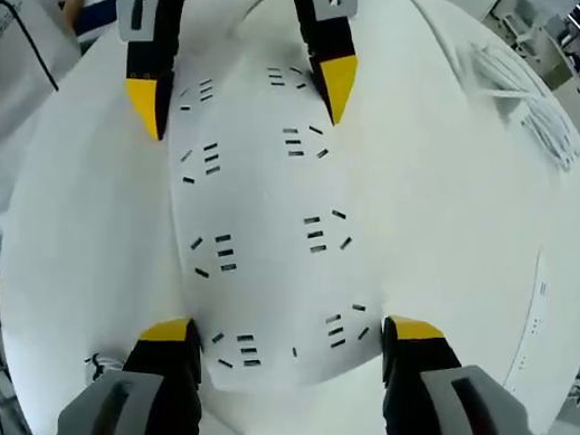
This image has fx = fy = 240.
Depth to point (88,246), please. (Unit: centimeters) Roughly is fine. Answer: About 12 cm.
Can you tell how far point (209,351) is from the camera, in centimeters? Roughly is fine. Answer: About 9 cm.
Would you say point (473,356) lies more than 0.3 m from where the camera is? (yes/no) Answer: No.
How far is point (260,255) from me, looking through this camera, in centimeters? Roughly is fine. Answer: About 10 cm.
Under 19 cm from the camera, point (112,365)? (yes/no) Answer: Yes.
